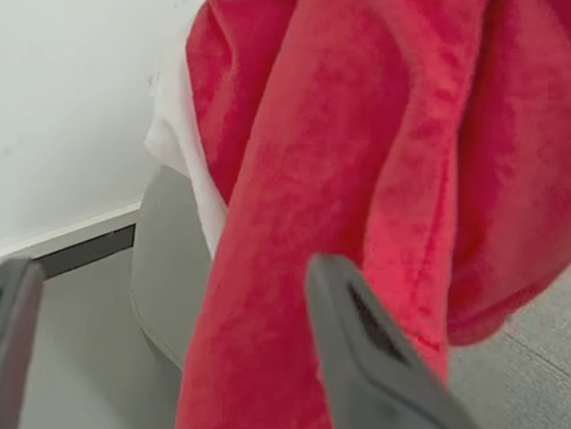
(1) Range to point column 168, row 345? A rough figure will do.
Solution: The z-distance from the camera to point column 168, row 345 is 621 mm.
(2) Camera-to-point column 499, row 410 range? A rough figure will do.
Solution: The distance from the camera to point column 499, row 410 is 422 mm.
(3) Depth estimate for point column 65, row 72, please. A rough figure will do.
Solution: The scene depth at point column 65, row 72 is 717 mm.
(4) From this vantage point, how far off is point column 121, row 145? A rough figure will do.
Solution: Point column 121, row 145 is at a depth of 835 mm.
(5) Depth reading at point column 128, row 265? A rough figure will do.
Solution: Measured from the camera, point column 128, row 265 is 906 mm away.
